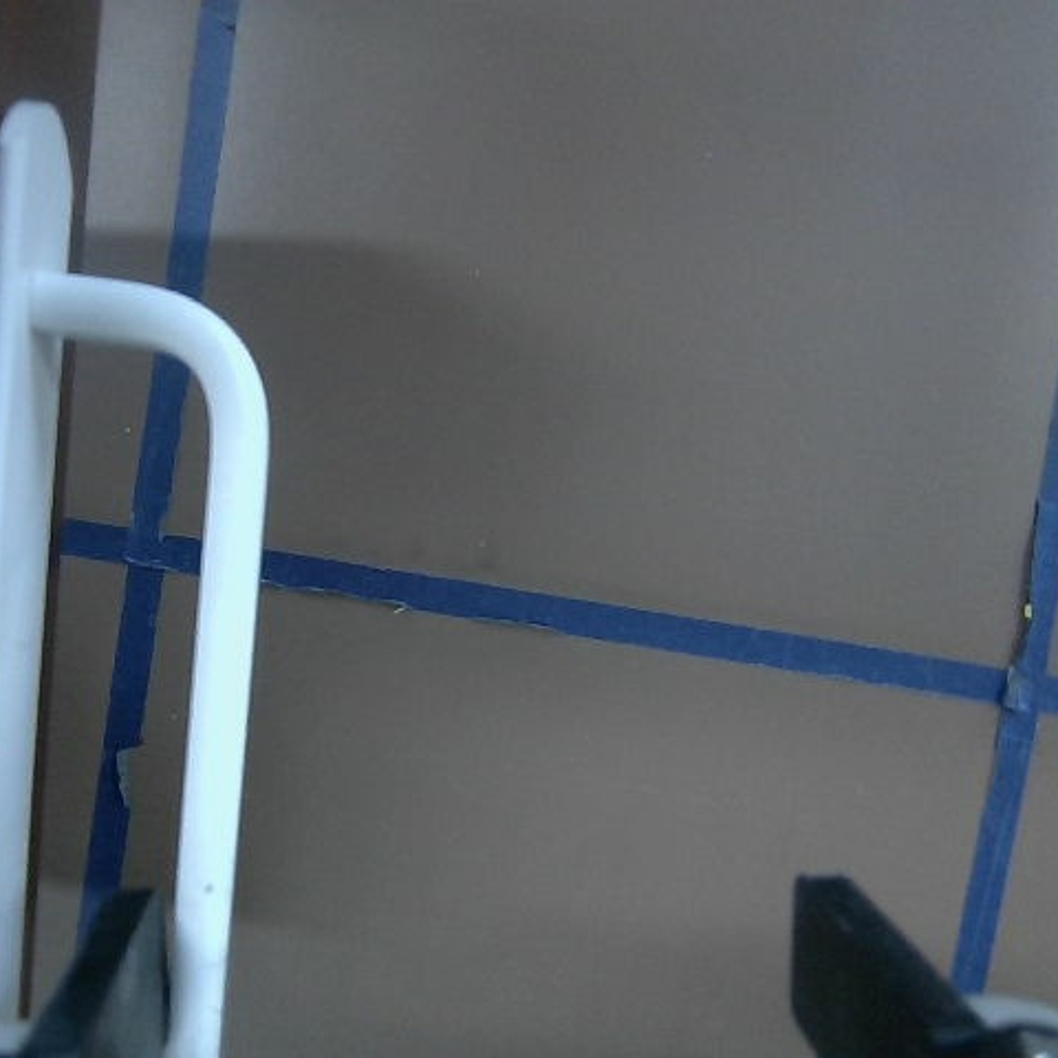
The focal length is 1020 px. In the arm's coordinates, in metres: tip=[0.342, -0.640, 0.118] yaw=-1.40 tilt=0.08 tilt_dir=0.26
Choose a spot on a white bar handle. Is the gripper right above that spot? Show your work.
White bar handle: at (38, 307)
Spot straight below the gripper: (448, 739)
Offset right in the image ≈ -0.055 m
Offset up in the image ≈ 0.088 m
Image right, in the arm's axes = (cos(yaw), sin(yaw)) = (cos(-1.40), sin(-1.40)) = (0.170, -0.985)
Image up, in the arm's axes = (-sin(yaw), cos(yaw)) = (0.985, 0.170)
Move = offset right × image right + offset up × image up = -0.055 × (0.170, -0.985) + 0.088 × (0.985, 0.170) = (0.077, 0.069) m
Goal = tip + move = (0.342, -0.640) + (0.077, 0.069) = (0.419, -0.571) m
Length of the move = √(0.077² + 0.069²) = 0.103 m
Lined up (within 0.02 m)? 0.103 ≥ 0.02, so no
